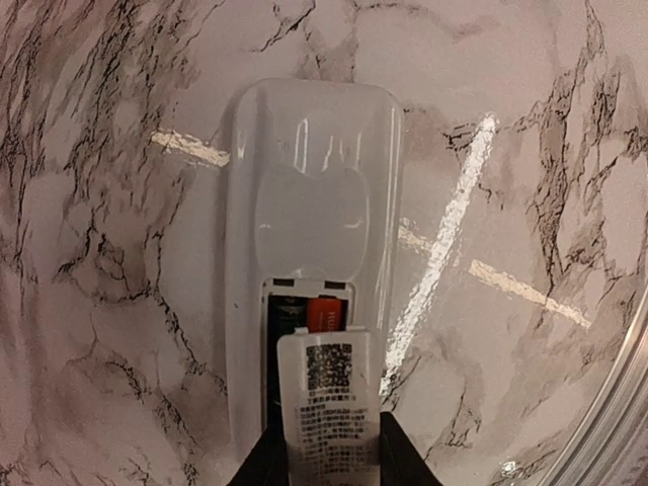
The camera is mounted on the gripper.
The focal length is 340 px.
In 3D, how far are the fingertips from the red battery at (325, 311), in centimeters? Roughly is fine.
about 4 cm
